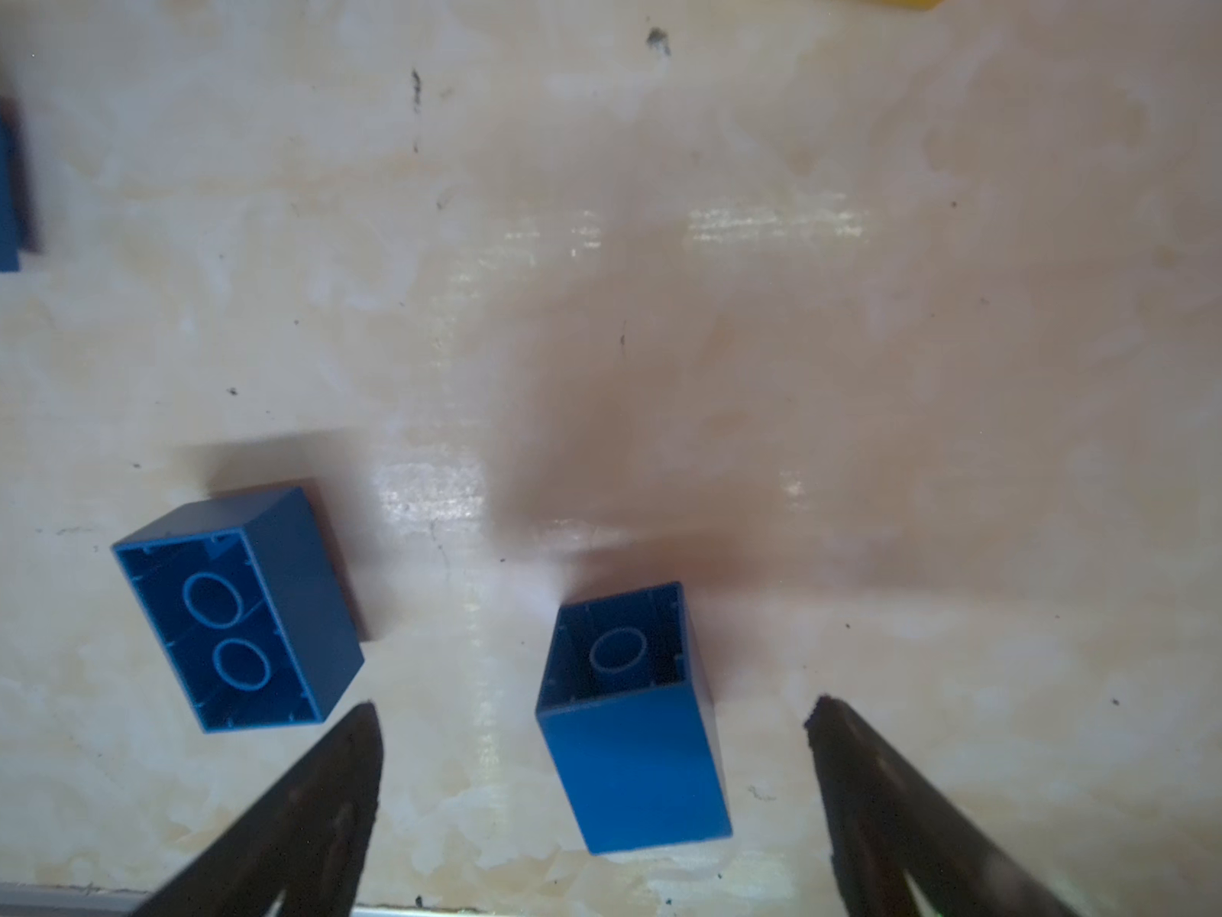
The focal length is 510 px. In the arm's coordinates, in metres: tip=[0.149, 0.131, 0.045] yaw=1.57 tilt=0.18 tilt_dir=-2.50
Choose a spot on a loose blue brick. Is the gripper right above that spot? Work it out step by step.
Loose blue brick: pixel (637, 746)
Going straight down, the gripper lands at: (592, 712)
Offset right in the picture ~ 0.009 m
Offset up in the picture ~ -0.007 m
Picture right, in the arm's axes = (cos(yaw), sin(yaw)) = (cos(1.57), sin(1.57)) = (0.001, 1.000)
Picture up, in the arm's axes = (-sin(yaw), cos(yaw)) = (-1.000, 0.001)
Move = offset right * picture right + offset up * picture up = 0.009 * (0.001, 1.000) + (-0.007) * (-1.000, 0.001) = (0.007, 0.009) m
Target = tip + move = (0.149, 0.131) + (0.007, 0.009) = (0.156, 0.140) m
Length of the move = sqrt(0.007**2 + 0.009**2) = 0.011 m
Lined up (within 0.02 m)? 0.011 < 0.02, so yes
